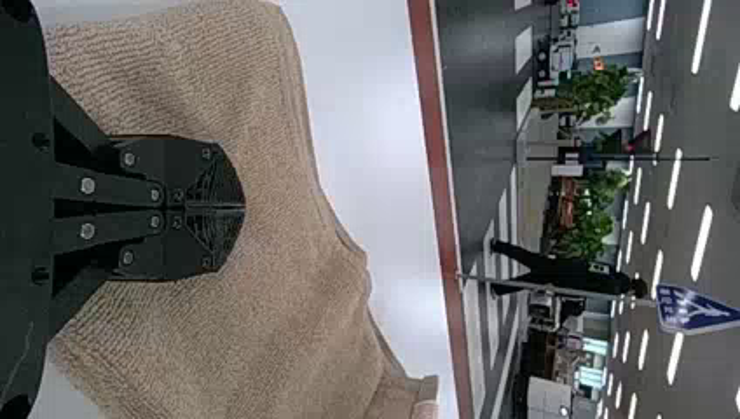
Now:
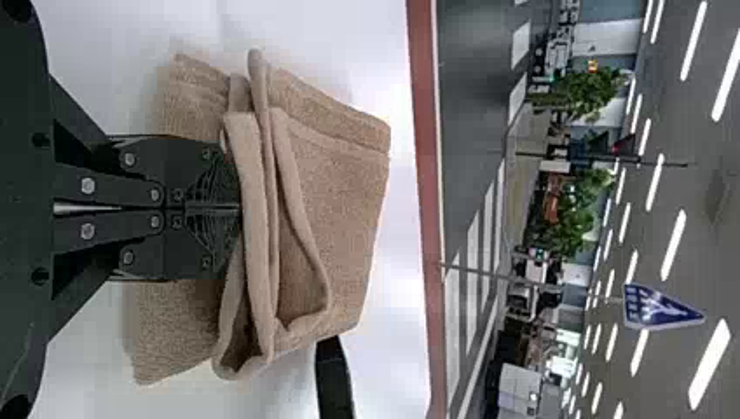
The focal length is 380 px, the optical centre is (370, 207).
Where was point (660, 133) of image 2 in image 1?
[676, 128]
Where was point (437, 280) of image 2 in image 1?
[455, 291]
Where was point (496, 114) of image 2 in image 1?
[504, 119]
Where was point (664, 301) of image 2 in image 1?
[701, 301]
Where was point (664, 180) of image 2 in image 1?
[684, 176]
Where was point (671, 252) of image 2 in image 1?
[699, 250]
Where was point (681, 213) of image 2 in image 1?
[707, 210]
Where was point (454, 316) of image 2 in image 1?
[475, 329]
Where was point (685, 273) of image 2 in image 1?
[717, 271]
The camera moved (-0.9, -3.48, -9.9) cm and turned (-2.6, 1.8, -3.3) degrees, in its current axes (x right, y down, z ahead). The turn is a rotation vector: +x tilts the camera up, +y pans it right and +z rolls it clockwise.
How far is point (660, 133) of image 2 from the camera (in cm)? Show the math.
Same point in image 1: (676, 128)
Lens distortion: small
Corrected for the turn = (676, 128) rotated by (2.6, -1.8, 3.3) degrees = (664, 129)
Disparity in x = 664 - 660 = 4 px, too small to triangulate
Estimated depth ~ 811.2 cm
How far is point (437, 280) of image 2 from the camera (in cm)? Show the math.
Same point in image 1: (455, 291)
Lens distortion: small
Corrected for the turn = (455, 291) rotated by (2.6, -1.8, 3.3) degrees = (437, 277)
Disparity in y = 277 - 280 = -3 px, too small to triangulate
Estimated depth ~ 394.8 cm
